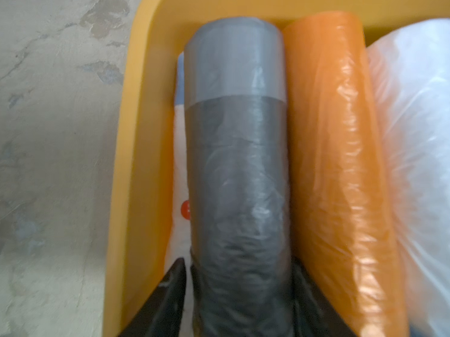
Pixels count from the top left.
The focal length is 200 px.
What's the image-vertical offset of the grey roll located at (236, 163) from the gripper's line in the wrist camera (mm)? Roughly is fine.
up by 51
What is the current distance between the fingertips and the orange roll located at (332, 132) (mm)? Roughly is fine. Just the number.
71
